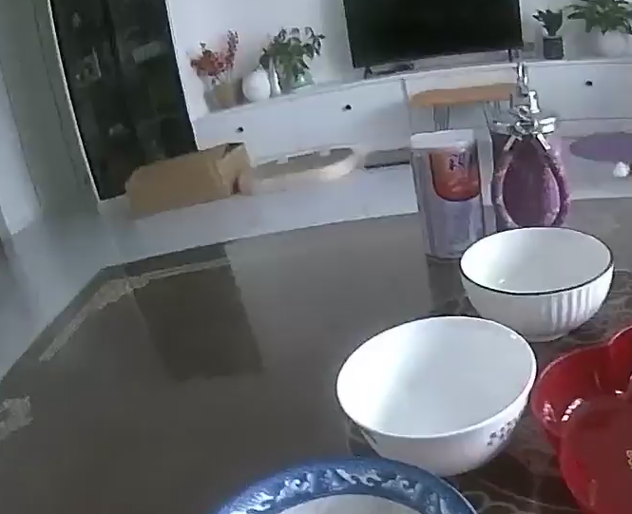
Query: What depth would a depth sensor at the camera report for the spot at pixel (563, 95)?
Result: 9 feet
Query: camera to the spot at pixel (213, 204) distance pls
Result: 10 feet
Query: Give me the direct distance from the spot at pixel (296, 512) to the spot at pixel (561, 249).
Result: 1 foot
Query: does the spot at pixel (561, 249) exceed 2 feet in distance from the camera
Return a boolean.
Result: false
Query: I'd like to know the distance between the spot at pixel (353, 182) and the spot at pixel (563, 95).
Result: 4 feet
Query: How far is the spot at pixel (213, 204) away from the spot at pixel (148, 48)?
Result: 3 feet
Query: I'd like to know which is nearer the camera: the spot at pixel (296, 512) or the spot at pixel (148, 48).
Result: the spot at pixel (296, 512)
